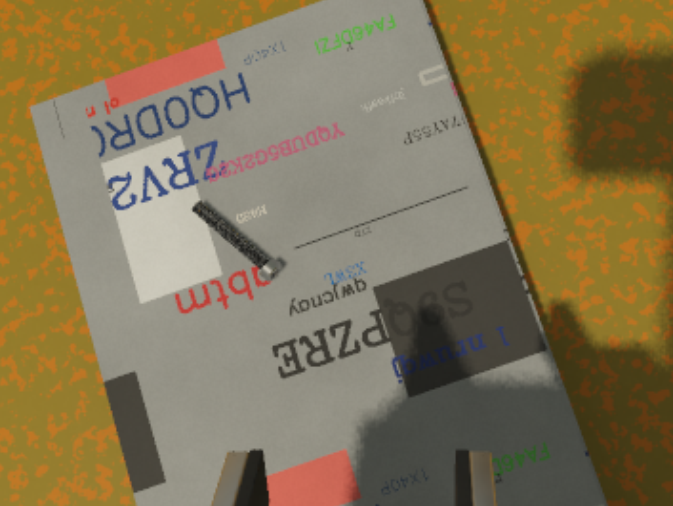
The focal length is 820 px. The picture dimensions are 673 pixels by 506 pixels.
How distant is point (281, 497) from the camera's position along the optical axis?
0.735 ft

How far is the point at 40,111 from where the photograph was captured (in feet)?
0.836

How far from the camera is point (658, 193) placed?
228 millimetres

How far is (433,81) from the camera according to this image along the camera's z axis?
23.4 cm

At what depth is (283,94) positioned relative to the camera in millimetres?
241

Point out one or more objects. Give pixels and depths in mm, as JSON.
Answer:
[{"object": "book", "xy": [323, 342], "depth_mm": 228}, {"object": "bolt", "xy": [239, 241], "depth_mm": 232}]

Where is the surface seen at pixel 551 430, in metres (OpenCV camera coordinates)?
(0.058, 0.047, 0.213)

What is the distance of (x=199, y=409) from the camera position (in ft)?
0.761

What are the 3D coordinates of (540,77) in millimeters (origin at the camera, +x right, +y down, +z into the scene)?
(61, -53, 240)

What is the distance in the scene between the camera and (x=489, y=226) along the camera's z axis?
8.83 inches

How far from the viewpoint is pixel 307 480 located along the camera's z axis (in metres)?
0.223
